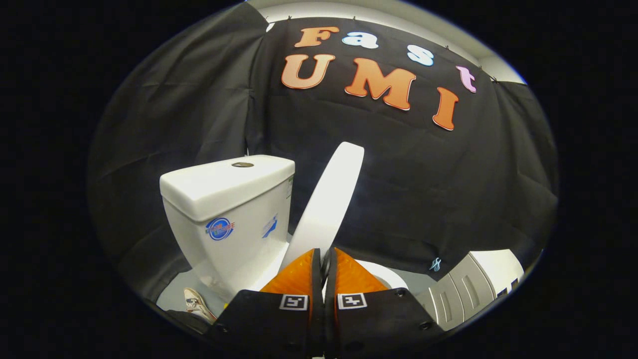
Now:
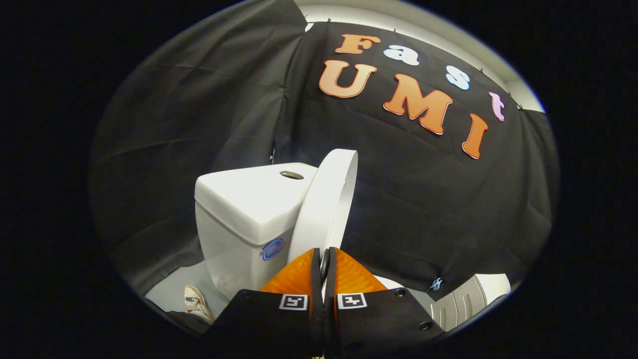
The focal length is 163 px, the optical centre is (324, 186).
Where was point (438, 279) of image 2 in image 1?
[437, 259]
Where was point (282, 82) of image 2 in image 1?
[246, 83]
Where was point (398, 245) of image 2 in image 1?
[385, 226]
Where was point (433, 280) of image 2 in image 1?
[432, 261]
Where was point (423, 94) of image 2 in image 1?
[385, 74]
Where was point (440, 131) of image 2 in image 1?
[407, 107]
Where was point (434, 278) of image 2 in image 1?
[432, 258]
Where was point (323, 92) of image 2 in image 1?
[286, 87]
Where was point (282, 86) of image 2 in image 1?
[247, 86]
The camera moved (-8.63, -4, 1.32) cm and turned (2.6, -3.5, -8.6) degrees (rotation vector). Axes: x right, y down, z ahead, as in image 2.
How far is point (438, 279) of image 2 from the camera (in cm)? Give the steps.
Same point in image 1: (437, 259)
Lens distortion: too large to triangulate
Depth ~ 88.4 cm
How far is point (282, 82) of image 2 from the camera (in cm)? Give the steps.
Same point in image 1: (246, 83)
Lens distortion: too large to triangulate
Depth ~ 97.8 cm
